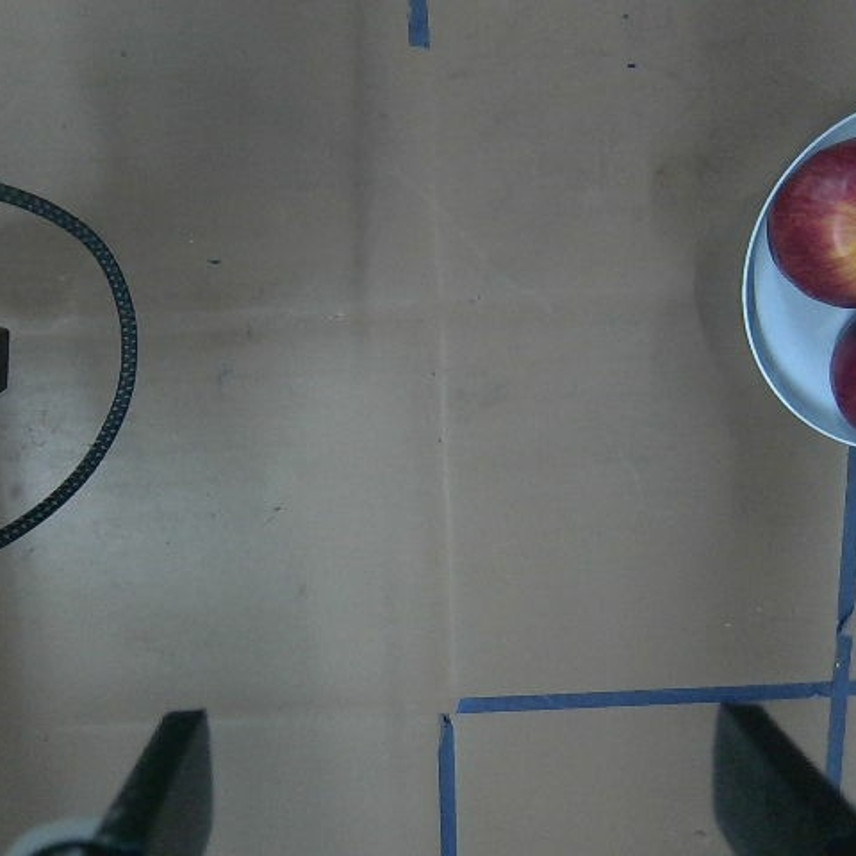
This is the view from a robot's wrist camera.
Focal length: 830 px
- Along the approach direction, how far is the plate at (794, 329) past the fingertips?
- Around 289 mm.
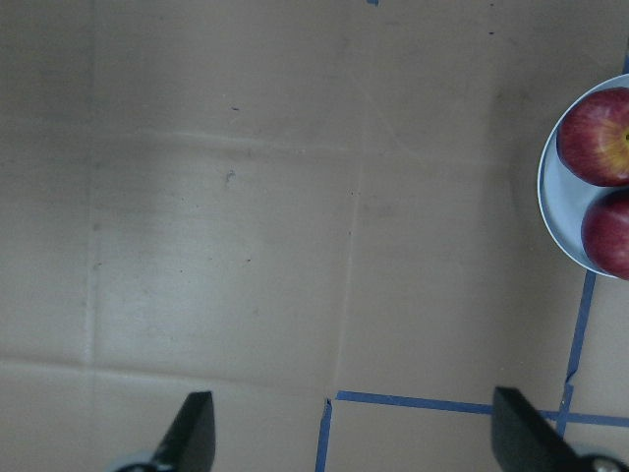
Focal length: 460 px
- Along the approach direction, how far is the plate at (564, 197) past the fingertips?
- Around 263 mm.
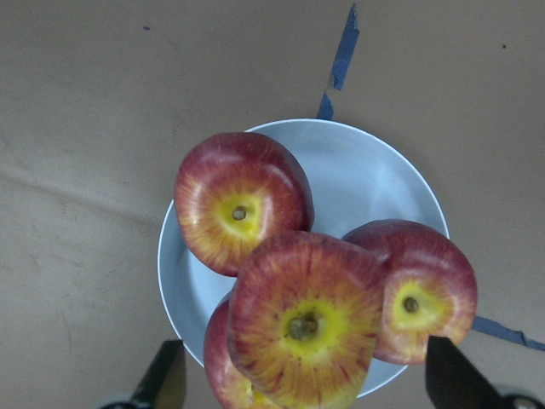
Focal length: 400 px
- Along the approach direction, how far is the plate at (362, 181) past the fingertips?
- Around 96 mm.
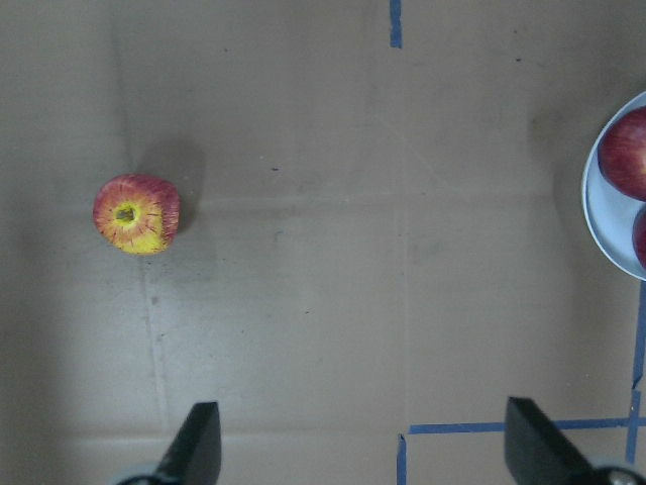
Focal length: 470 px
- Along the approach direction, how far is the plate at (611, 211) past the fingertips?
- Around 276 mm.
